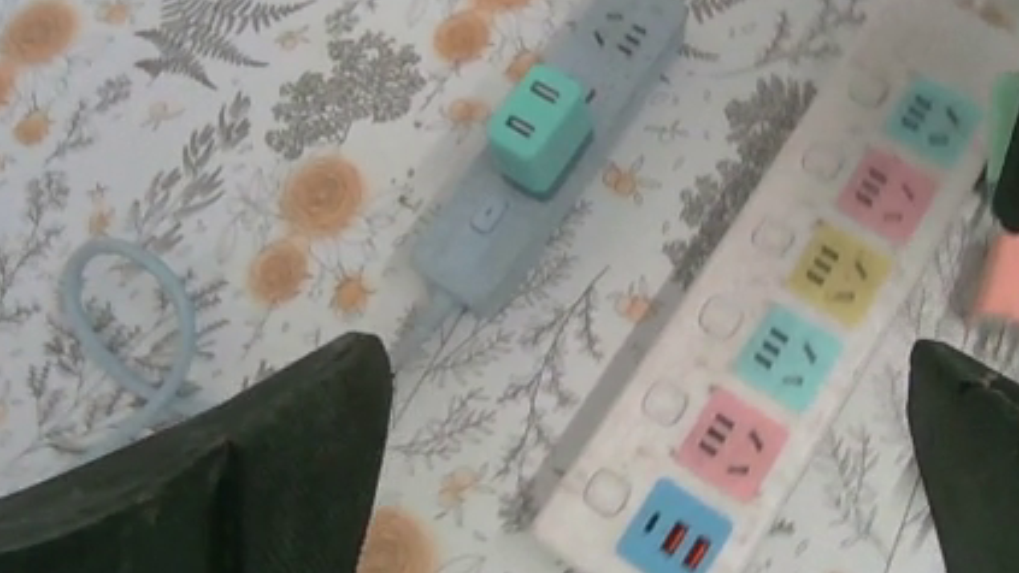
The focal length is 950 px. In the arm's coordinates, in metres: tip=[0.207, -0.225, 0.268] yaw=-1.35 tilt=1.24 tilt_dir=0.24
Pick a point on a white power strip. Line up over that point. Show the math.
White power strip: at (670, 499)
Where the gripper would land: (698, 502)
Offset right in the picture ≈ -0.011 m
Offset up in the picture ≈ 0.001 m
Picture right, in the arm's axes = (cos(yaw), sin(yaw)) = (cos(-1.35), sin(-1.35)) = (0.219, -0.976)
Picture up, in the arm's axes = (-sin(yaw), cos(yaw)) = (0.976, 0.219)
Move = offset right × picture right + offset up × picture up = -0.011 × (0.219, -0.976) + 0.001 × (0.976, 0.219) = (-0.001, 0.011) m
Goal = tip + move = (0.207, -0.225) + (-0.001, 0.011) = (0.206, -0.214) m
Length of the move = √((-0.001)² + 0.011²) = 0.011 m
Lined up already (within 0.02 m)? 0.011 < 0.02, so yes
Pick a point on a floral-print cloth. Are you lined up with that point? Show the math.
Floral-print cloth: at (208, 18)
Where the gripper would land: (698, 502)
Offset right in the picture ≈ -0.254 m
Offset up in the picture ≈ 0.251 m
Picture right, in the arm's axes = (cos(yaw), sin(yaw)) = (cos(-1.35), sin(-1.35)) = (0.219, -0.976)
Picture up, in the arm's axes = (-sin(yaw), cos(yaw)) = (0.976, 0.219)
Move = offset right × picture right + offset up × picture up = -0.254 × (0.219, -0.976) + 0.251 × (0.976, 0.219) = (0.189, 0.303) m
Goal = tip + move = (0.207, -0.225) + (0.189, 0.303) = (0.396, 0.078) m
Length of the move = √(0.189² + 0.303²) = 0.357 m
Lined up (within 0.02 m)? 0.357 ≥ 0.02, so no
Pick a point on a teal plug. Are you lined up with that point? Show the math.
Teal plug: at (540, 126)
Where the gripper would land: (698, 502)
Offset right in the picture ≈ -0.059 m
Offset up in the picture ≈ 0.141 m
Picture right, in the arm's axes = (cos(yaw), sin(yaw)) = (cos(-1.35), sin(-1.35)) = (0.219, -0.976)
Picture up, in the arm's axes = (-sin(yaw), cos(yaw)) = (0.976, 0.219)
Move = offset right × picture right + offset up × picture up = -0.059 × (0.219, -0.976) + 0.141 × (0.976, 0.219) = (0.125, 0.088) m
Goal = tip + move = (0.207, -0.225) + (0.125, 0.088) = (0.332, -0.137) m
Length of the move = √(0.125² + 0.088²) = 0.153 m
Lined up (within 0.02 m)? 0.153 ≥ 0.02, so no
